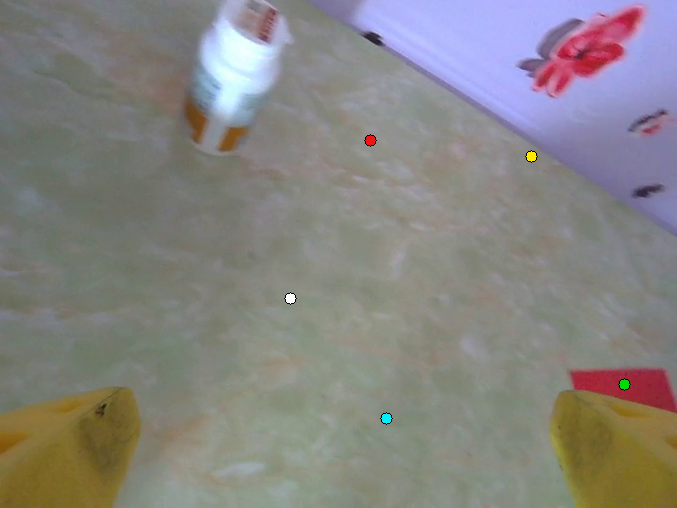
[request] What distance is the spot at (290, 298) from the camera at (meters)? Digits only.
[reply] 0.305
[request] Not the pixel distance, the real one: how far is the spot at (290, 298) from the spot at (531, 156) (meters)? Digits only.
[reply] 0.407
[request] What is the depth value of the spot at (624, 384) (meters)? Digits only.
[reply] 0.467
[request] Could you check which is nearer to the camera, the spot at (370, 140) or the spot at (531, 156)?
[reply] spot at (370, 140)
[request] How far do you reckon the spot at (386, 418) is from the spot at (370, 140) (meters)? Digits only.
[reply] 0.252
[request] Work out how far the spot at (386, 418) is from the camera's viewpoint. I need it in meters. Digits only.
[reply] 0.308
